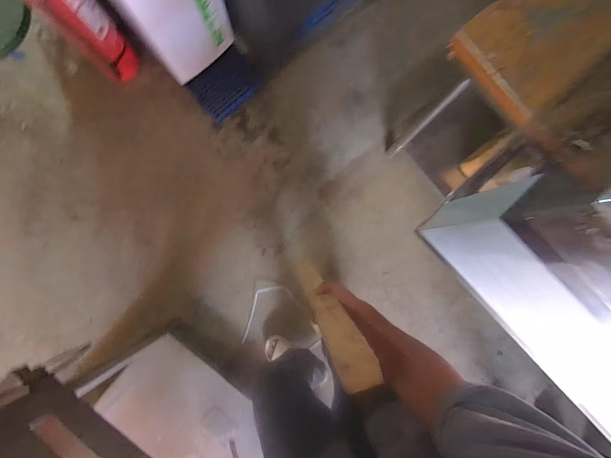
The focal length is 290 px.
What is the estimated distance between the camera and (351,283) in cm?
133.7

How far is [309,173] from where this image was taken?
140.2 cm

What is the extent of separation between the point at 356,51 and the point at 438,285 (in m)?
1.190

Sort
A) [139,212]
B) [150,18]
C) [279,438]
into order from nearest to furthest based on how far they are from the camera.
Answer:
[279,438]
[150,18]
[139,212]

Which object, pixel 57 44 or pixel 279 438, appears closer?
pixel 279 438

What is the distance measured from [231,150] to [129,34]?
26.16 inches

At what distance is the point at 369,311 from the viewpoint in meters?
0.549

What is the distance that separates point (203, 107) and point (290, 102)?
0.409 meters

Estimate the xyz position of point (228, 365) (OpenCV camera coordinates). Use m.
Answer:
(-0.329, 0.589, 1.242)

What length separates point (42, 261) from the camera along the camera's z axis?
51.87 inches

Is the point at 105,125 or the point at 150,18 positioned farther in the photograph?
the point at 105,125

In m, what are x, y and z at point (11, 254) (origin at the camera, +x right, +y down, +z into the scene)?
(-1.295, 0.111, 1.274)

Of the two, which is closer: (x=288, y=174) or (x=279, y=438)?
(x=279, y=438)

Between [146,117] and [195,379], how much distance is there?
121.0cm

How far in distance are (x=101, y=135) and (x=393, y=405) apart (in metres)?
1.645

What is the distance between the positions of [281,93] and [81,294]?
4.552 ft

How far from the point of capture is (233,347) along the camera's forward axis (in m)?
1.268

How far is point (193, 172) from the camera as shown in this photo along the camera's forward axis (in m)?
1.341

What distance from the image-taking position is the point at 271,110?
139.8 cm

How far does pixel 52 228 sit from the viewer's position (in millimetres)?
1320

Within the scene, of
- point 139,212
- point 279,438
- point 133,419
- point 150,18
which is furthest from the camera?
point 139,212

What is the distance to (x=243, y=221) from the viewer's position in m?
1.356

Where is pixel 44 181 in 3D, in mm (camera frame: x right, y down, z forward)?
(-1217, -223, 1347)
